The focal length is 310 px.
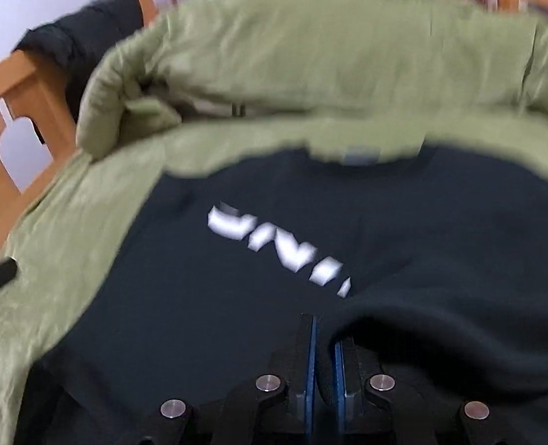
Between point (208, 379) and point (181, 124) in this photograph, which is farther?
point (181, 124)

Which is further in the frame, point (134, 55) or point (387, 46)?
point (134, 55)

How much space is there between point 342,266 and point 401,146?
0.648 ft

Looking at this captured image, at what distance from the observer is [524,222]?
0.629 ft

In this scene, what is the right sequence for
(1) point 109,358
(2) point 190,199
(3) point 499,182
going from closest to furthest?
(1) point 109,358, (3) point 499,182, (2) point 190,199

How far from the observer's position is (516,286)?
0.155 m

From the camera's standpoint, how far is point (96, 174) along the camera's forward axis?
581mm

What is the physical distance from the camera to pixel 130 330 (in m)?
0.223

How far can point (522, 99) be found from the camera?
1.026ft

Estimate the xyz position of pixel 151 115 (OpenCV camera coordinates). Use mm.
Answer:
(-260, -221, 571)

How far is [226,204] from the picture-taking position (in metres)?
0.315

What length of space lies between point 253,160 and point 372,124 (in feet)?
0.555

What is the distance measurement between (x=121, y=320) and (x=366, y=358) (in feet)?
0.734

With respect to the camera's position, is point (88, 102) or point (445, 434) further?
point (88, 102)

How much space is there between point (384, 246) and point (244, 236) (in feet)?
0.396

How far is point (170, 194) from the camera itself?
1.072 ft

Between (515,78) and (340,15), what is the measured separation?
306 mm

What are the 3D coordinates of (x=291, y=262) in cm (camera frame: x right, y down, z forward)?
(1.3, 3.1, 23.3)

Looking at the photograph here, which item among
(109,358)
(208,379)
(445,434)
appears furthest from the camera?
(109,358)

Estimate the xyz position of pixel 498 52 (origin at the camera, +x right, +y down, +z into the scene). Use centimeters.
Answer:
(32.0, -27.0, 31.4)

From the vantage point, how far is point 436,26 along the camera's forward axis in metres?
0.396

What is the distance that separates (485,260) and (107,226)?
44.9 cm

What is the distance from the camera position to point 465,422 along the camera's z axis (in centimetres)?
5.1
